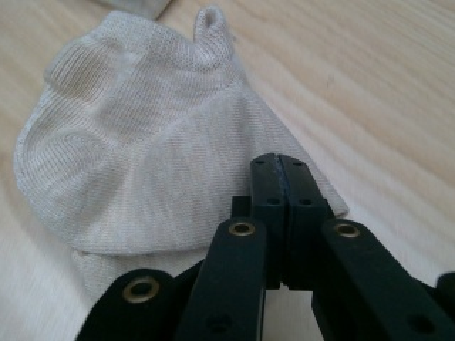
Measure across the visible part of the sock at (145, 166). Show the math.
Actual size ~ 8.3 cm
Edges: (50, 228), (256, 95)
Apparent size = sqrt((256 - 50)**2 + (228 - 95)**2) = 245 px
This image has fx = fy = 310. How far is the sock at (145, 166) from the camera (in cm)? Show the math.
Depth = focal length * actual size / apparent size = 310 * 8.3 / 245 = 10.5 cm
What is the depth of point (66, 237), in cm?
8.7
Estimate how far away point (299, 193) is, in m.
0.084
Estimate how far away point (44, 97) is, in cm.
10.3
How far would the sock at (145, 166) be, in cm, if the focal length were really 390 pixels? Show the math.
Depth = focal length * actual size / apparent size = 390 * 8.3 / 245 = 13.2 cm
